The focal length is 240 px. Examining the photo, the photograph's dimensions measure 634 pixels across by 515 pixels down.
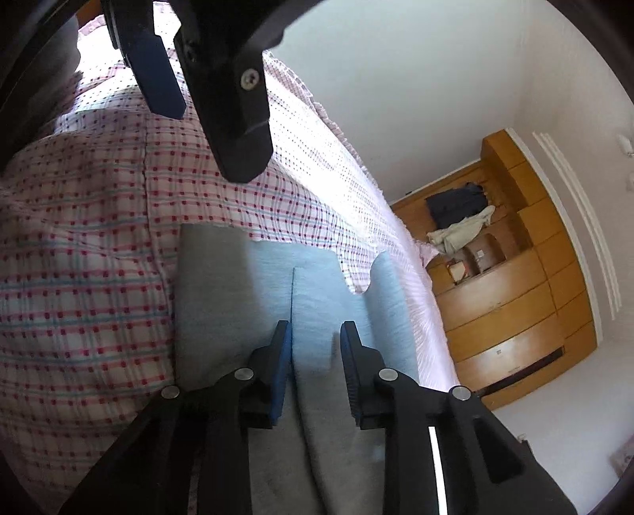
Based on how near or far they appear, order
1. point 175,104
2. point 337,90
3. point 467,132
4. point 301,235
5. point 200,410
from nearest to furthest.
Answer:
point 200,410 < point 175,104 < point 301,235 < point 337,90 < point 467,132

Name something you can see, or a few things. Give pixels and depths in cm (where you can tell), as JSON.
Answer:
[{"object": "pants", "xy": [317, 273], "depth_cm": 17.1}, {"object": "bedspread", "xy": [79, 246]}]

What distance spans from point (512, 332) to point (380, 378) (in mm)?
2748

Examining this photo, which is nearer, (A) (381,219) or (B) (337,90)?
(A) (381,219)

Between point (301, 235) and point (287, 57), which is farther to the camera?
point (287, 57)

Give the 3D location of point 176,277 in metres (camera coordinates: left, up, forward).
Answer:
(0.055, -0.004, 0.085)

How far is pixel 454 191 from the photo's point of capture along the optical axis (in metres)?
2.640

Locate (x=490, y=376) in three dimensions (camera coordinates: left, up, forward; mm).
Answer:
(-1802, -1127, 1868)

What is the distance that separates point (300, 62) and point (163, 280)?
1469mm

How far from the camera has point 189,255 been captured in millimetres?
91

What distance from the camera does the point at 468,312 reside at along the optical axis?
2.156 meters

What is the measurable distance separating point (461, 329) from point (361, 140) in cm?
207.0

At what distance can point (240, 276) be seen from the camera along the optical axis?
4.42 inches

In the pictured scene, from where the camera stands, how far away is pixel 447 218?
8.559 ft

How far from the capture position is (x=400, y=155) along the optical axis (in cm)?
218.1

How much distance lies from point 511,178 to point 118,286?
10.535 feet

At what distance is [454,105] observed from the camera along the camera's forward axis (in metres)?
1.581

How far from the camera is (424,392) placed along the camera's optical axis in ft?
0.226
